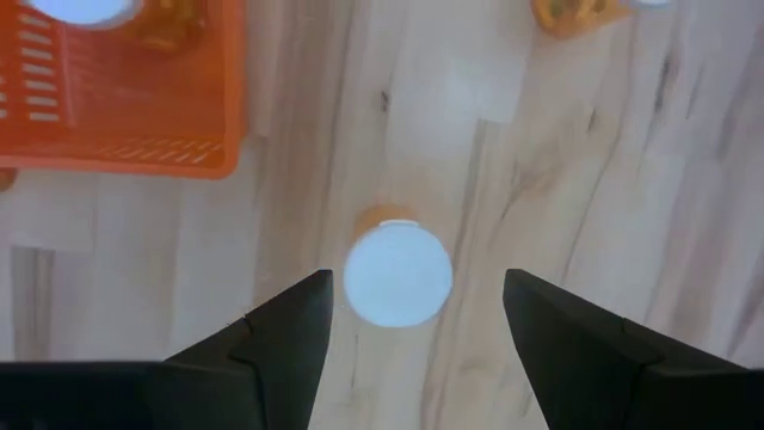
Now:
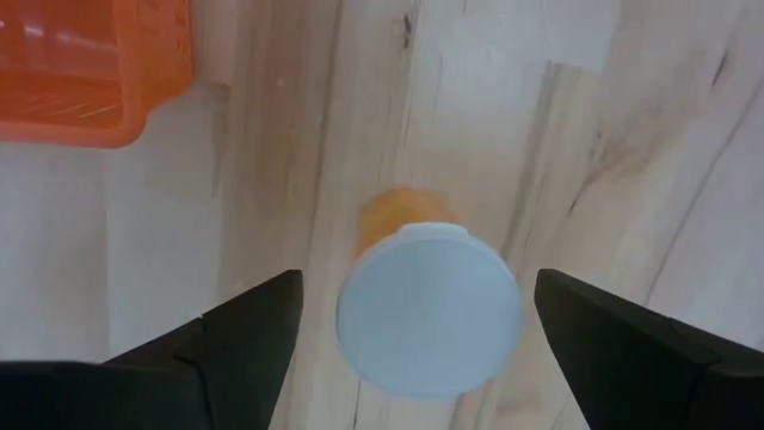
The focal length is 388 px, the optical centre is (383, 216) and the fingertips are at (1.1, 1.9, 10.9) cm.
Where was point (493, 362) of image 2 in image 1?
[435, 319]
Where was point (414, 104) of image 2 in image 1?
[391, 147]
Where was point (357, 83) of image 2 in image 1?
[352, 134]
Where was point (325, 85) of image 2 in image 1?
[331, 136]
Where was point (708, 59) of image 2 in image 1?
[583, 114]
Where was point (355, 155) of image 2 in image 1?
[351, 182]
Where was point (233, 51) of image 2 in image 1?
[271, 115]
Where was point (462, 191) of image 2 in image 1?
[425, 206]
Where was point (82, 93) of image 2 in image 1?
[194, 146]
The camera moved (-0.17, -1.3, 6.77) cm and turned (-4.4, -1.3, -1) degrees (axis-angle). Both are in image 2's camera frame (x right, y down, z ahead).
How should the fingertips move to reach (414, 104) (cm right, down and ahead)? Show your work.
Match in image 1: (391, 147)
Lens distortion: small, but there's too little parallax to triangulate reliably
Estimated depth ≈ 14.3 cm
Right of the camera = (x - centre x) * depth / focal length = (414 - 383) * 14.3 / 388 = 1.1 cm
Down from the camera = (y - centre y) * depth / focal length = (104 - 216) * 14.3 / 388 = -4.1 cm
From the fingertips = (right, down, depth) - fingertips = (1.1, -4.1, 14.3) - (1.1, 1.9, 10.9) = (0.0, -6.0, 3.4) cm
Between the fingers? no
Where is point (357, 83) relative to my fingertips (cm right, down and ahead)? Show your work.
Match in image 1: (352, 134)
Lens distortion: small
With the camera's turn undone = (352, 134) rotated by (4.4, 1.3, 1) degrees = (362, 102)
Shift in y = 102 - 83 = 19 px
Pixels from centre = 102 - 216 = -114 px
Depth = (focal length * move down - pixels from centre * move ahead) / shift = (388 * (-1.3) - (-114) * 6.77) / 19 = (-504.4 - (-771.78)) / 19 = 267.38 / 19 = 14.1 cm
Right of the camera = (x - centre x) * depth / focal length = (357 - 383) * 14.1 / 388 = -0.9 cm
Down from the camera = (y - centre y) * depth / focal length = (83 - 216) * 14.1 / 388 = -4.8 cm
From the fingertips = (right, down, depth) - fingertips = (-0.9, -4.8, 14.1) - (1.1, 1.9, 10.9) = (-2.0, -6.7, 3.2) cm
Between the fingers? no
